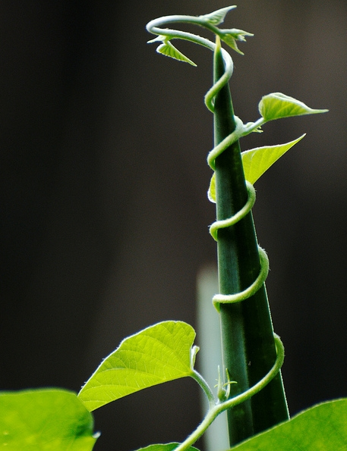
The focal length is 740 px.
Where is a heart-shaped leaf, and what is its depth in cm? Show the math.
Position in the image: (142, 364)
Opposite edges: (80, 399), (194, 332)
Size in pixels = sqrt((194 - 80)^2 + (399 - 332)^2) = 132 px
Physical size: about 8.2 cm
Distance from the camera = focal length * physical size / size in pixels = 740 * 8.2 / 132 = 46.0 cm
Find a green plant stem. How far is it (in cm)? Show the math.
Position in the image: (235, 280)
Opposite edges: (216, 49), (259, 431)
Size in pixels = sqrt((259 - 216)^2 + (431 - 49)^2) = 384 px
Physical size: about 21.2 cm
Distance from the camera = focal length * physical size / size in pixels = 740 * 21.2 / 384 = 40.9 cm
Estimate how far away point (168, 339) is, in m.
0.46
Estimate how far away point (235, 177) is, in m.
0.42
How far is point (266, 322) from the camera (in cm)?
40.7
